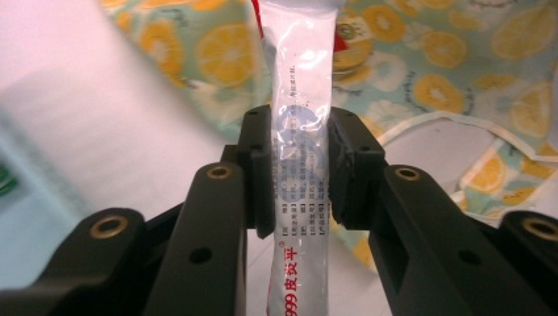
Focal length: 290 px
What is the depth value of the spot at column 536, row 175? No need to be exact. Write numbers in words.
two hundred fifty-eight millimetres
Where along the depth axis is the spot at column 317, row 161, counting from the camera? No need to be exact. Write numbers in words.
ninety-five millimetres
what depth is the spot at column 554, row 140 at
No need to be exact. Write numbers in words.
two hundred sixty-seven millimetres
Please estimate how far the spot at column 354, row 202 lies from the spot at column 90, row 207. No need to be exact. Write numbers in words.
one hundred ninety-four millimetres
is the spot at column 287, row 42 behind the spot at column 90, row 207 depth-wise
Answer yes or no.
no
